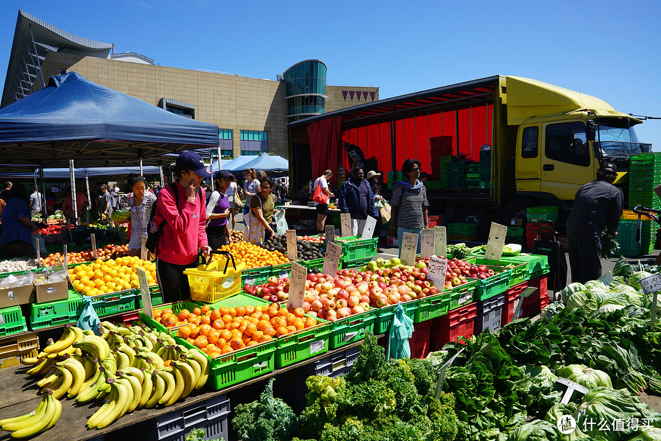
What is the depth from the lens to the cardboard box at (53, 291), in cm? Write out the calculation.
Edges: (35, 294), (68, 289)
Physical span parallel to the image plane ≈ 30.6 cm
Span in the image = √((68 − 35)² + (294 − 289)²) = 33 px
Focal length ≈ 410 px
Depth = focal length × physical span ÷ span in the image = 410 × 30.6 ÷ 33 = 380.2 cm
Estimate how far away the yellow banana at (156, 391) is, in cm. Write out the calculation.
Edges: (156, 369), (148, 408)
Physical span parallel to the image plane ≈ 23.0 cm
Span in the image = √((156 − 148)² + (408 − 369)²) = 40 px
Depth = focal length × physical span ÷ span in the image = 410 × 23.0 ÷ 40 = 235.8 cm
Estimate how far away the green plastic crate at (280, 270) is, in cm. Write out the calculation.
Edges: (270, 271), (290, 269)
Physical span parallel to the image plane ≈ 26.0 cm
Span in the image = √((290 − 270)² + (271 − 269)²) = 20 px
Depth = focal length × physical span ÷ span in the image = 410 × 26.0 ÷ 20 = 533.0 cm
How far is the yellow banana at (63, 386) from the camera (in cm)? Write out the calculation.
Edges: (63, 367), (57, 399)
Physical span parallel to the image plane ≈ 20.0 cm
Span in the image = √((63 − 57)² + (399 − 367)²) = 33 px
Depth = focal length × physical span ÷ span in the image = 410 × 20.0 ÷ 33 = 248.5 cm
